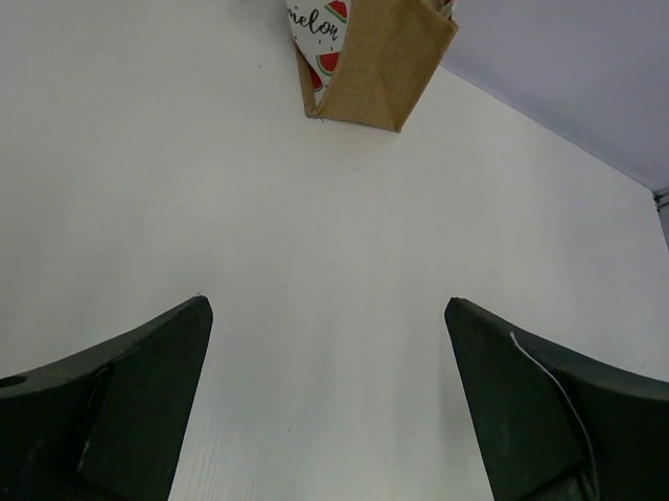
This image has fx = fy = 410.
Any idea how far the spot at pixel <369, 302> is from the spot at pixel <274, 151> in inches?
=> 7.5 inches
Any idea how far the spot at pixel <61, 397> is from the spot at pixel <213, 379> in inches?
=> 10.8 inches
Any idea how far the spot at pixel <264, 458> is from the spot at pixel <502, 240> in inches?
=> 16.3 inches
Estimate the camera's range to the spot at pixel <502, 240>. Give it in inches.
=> 22.1 inches
